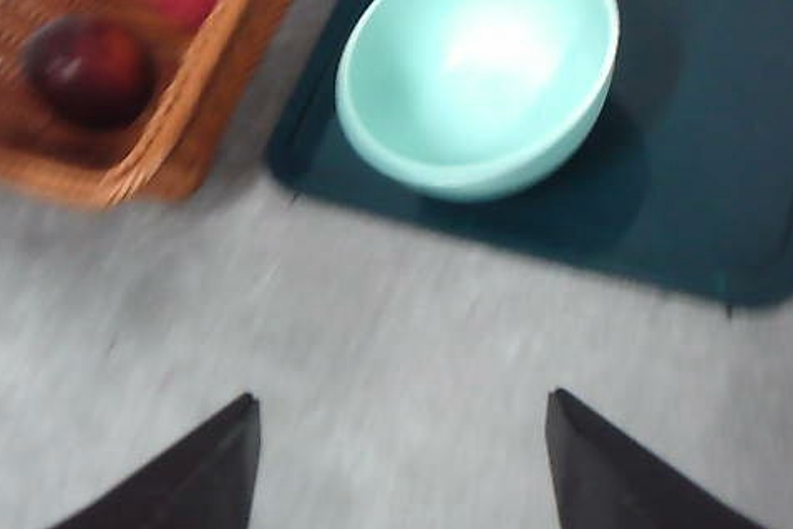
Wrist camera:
gap between jaw tips and the plum @ column 93, row 72, in m? Round it. Reply in plain English.
=> The straight-line distance between the gripper tips and the plum @ column 93, row 72 is 0.37 m.
how should u move the fingers to reach the wicker basket @ column 198, row 88 (side, height, depth)
(in m) Round it. Reply in plain English.
=> Using the gripper's own axes, the move from the fingertips to the wicker basket @ column 198, row 88 is 0.10 m to the left, 0.01 m up and 0.27 m forward.
